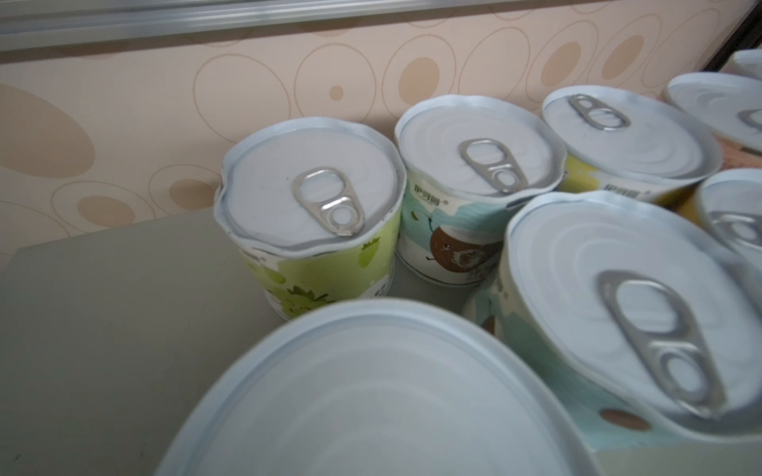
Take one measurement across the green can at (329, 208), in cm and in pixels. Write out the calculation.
Real size ≈ 6.2 cm
Opposite edges: (228, 234), (402, 191)
Apparent size = √((402 − 228)² + (234 − 191)²) = 179 px
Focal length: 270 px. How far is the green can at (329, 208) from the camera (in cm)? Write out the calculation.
Depth = focal length × real size / apparent size = 270 × 6.2 / 179 = 9.4 cm
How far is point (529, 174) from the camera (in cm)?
10.8
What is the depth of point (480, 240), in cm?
11.4
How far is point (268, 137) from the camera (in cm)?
11.8
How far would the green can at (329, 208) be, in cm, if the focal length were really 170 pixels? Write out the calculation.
Depth = focal length × real size / apparent size = 170 × 6.2 / 179 = 5.9 cm
